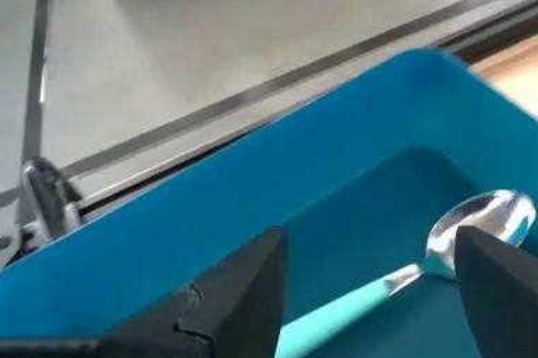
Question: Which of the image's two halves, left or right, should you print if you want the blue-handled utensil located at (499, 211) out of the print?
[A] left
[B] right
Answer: [A]

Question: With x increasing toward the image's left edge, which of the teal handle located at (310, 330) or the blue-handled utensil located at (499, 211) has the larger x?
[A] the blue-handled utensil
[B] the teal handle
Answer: [B]

